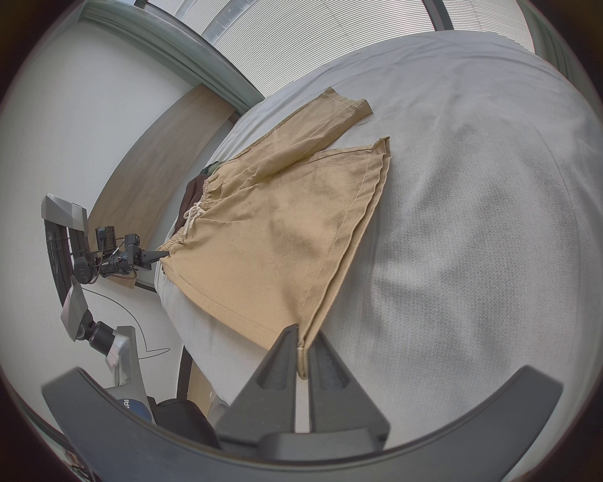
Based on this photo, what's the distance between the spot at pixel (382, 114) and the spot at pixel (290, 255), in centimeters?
Approx. 25.6 cm.
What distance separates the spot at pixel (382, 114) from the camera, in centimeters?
Approx. 19.9 cm.
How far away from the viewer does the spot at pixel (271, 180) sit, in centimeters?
Approx. 27.3 cm.
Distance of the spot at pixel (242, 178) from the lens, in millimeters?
Approx. 321 mm.
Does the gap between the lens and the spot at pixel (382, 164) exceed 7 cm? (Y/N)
Y.
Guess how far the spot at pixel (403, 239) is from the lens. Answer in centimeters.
Approx. 12.7 cm.
